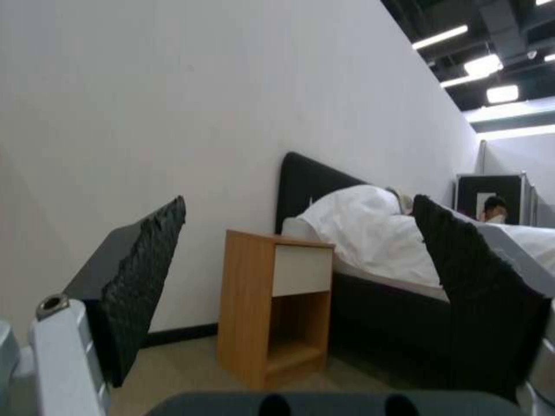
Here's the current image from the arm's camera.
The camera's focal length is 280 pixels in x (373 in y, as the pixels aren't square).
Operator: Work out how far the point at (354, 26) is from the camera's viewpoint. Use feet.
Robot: 6.7
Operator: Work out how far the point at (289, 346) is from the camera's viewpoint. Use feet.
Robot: 4.0
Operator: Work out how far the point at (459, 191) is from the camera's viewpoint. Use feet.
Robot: 10.8
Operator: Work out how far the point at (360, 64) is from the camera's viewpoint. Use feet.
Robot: 6.9
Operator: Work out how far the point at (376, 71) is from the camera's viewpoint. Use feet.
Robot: 7.4
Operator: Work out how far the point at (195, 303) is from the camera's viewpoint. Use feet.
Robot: 4.4
